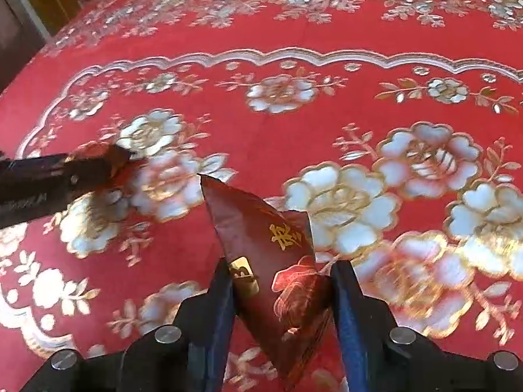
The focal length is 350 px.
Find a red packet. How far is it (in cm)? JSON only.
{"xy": [282, 294], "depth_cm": 9.9}
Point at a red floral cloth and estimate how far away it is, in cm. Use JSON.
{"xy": [468, 134], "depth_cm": 19.1}
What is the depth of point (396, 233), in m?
0.17
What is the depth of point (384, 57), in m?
0.25
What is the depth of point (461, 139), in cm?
19.0
